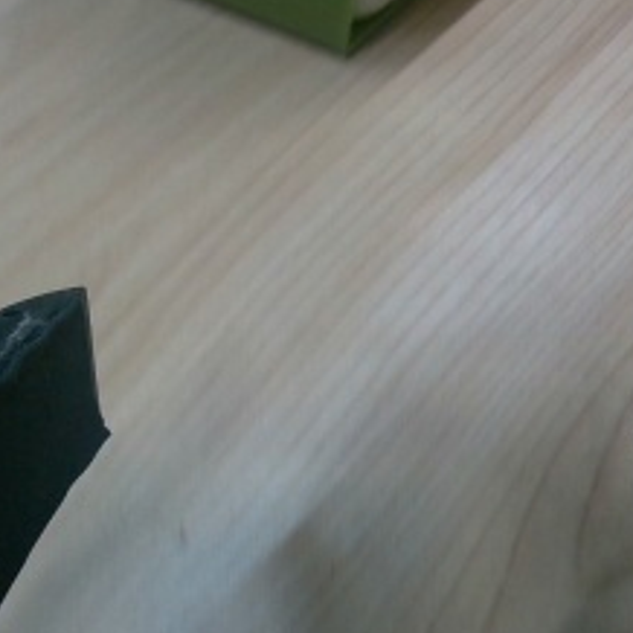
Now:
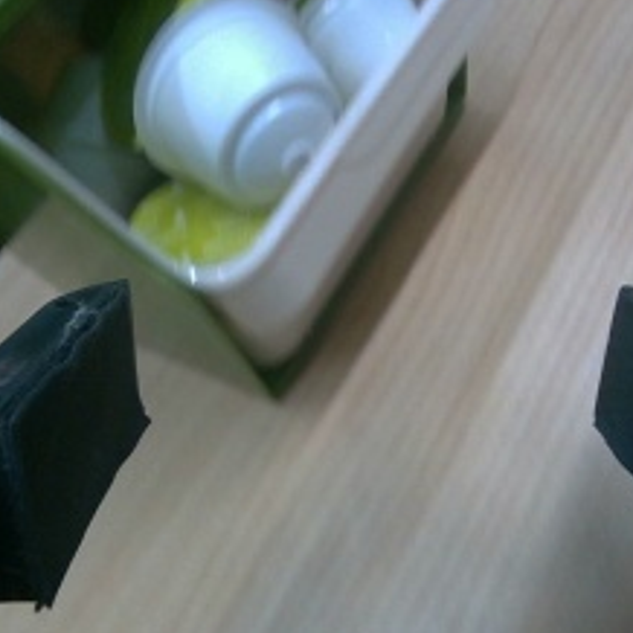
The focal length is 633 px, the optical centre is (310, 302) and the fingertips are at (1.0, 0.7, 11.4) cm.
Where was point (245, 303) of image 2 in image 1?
out of view
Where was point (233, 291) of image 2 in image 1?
out of view
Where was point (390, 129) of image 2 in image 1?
out of view
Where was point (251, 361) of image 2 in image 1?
[355, 6]
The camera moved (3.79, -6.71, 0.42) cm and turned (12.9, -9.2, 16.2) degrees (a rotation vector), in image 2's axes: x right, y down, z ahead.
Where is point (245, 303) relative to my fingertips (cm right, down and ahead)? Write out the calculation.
Same point in image 1: out of view, so can't triangulate
Estimated depth: about 14.8 cm
Right of the camera = (x - centre x) * depth / focal length = (245 - 310) * 14.8 / 633 = -1.5 cm
Down from the camera = (y - centre y) * depth / focal length = (303 - 302) * 14.8 / 633 = 0.0 cm
From the fingertips = (right, down, depth) - fingertips = (-1.5, 0.0, 14.8) - (1.0, 0.7, 11.4) = (-2.5, -0.7, 3.4) cm
If I closed now, would that point be between the fingertips? no
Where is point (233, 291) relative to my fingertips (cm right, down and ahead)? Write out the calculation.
Same point in image 1: out of view, so can't triangulate
Estimated depth: about 14.5 cm
Right of the camera = (x - centre x) * depth / focal length = (233 - 310) * 14.5 / 633 = -1.8 cm
Down from the camera = (y - centre y) * depth / focal length = (291 - 302) * 14.5 / 633 = -0.3 cm
From the fingertips = (right, down, depth) - fingertips = (-1.8, -0.3, 14.5) - (1.0, 0.7, 11.4) = (-2.8, -1.0, 3.1) cm
If I closed now, would that point be between the fingertips? no
